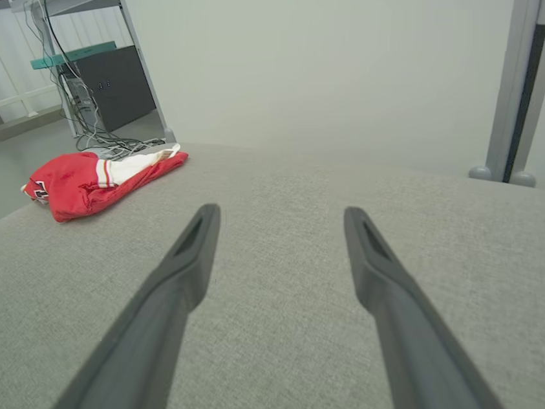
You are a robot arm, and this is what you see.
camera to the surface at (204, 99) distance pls 93.9 cm
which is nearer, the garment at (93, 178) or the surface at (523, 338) the surface at (523, 338)
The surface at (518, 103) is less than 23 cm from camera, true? nope
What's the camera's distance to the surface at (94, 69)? 190.0 cm
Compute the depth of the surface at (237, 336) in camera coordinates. 21.5 cm
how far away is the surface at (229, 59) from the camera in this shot 80.3 cm
